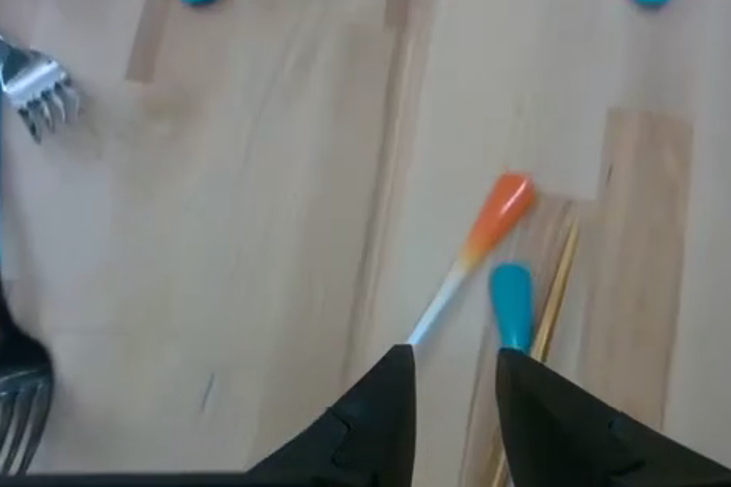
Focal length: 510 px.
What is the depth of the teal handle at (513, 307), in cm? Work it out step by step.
Actual size ≈ 1.7 cm
Endpoints: (492, 307), (532, 307)
Apparent size = 532 - 492 = 40 px
Depth = focal length * actual size / apparent size = 510 * 1.7 / 40 = 21.7 cm
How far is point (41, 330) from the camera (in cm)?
20.9
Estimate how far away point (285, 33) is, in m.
0.233
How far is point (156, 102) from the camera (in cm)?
22.5
